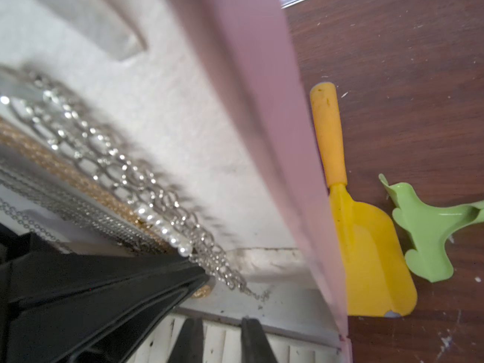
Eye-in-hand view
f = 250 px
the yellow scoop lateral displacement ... Right by 11.8 cm.
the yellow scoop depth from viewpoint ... 17.7 cm.
